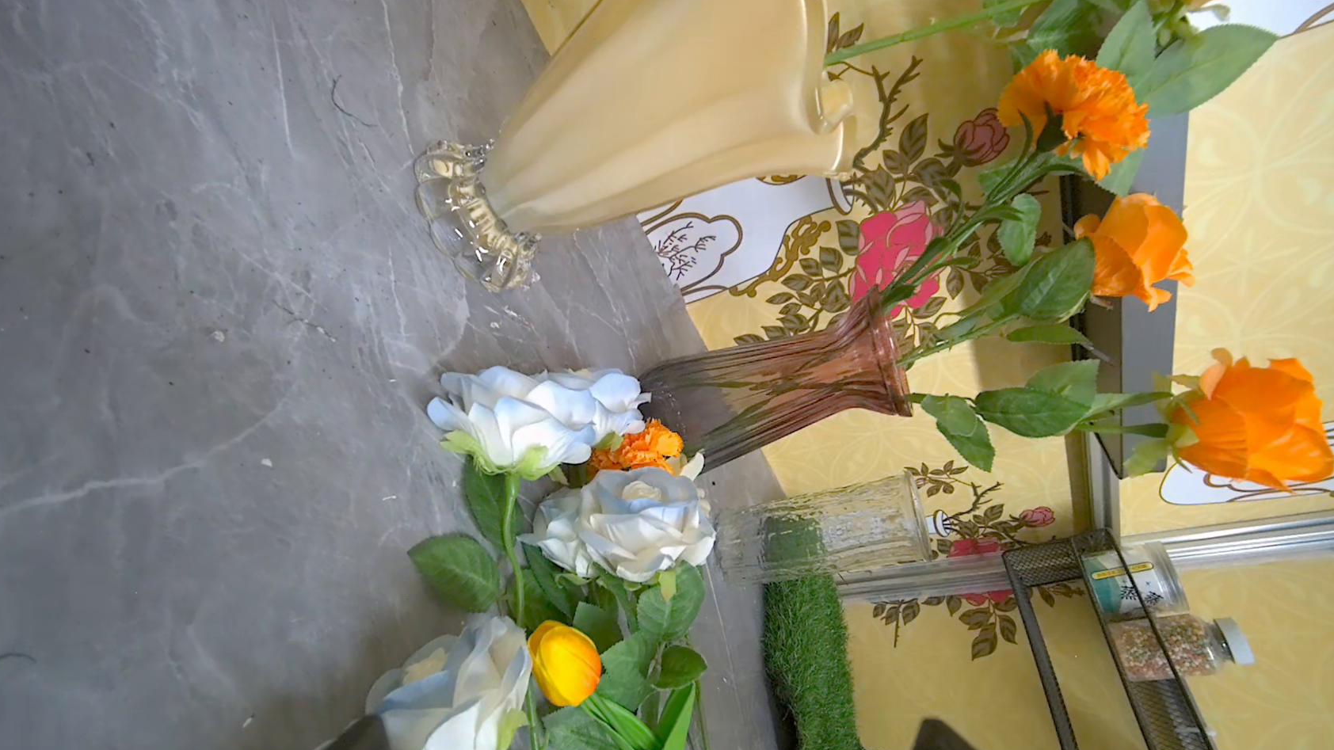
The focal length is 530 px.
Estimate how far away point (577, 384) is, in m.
0.314
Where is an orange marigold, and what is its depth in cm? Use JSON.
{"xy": [646, 449], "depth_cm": 37.5}
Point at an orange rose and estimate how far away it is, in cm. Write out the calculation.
Location: (1141, 234)
Endpoints: (1121, 198), (1153, 309)
Size in the image = √((1153 − 1121)² + (309 − 198)²) = 116 px
Physical size ≈ 7.6 cm
Distance = focal length × physical size ÷ size in the image = 530 × 7.6 ÷ 116 = 34.7 cm
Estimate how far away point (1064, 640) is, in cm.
77.2
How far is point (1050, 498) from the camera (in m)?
0.782
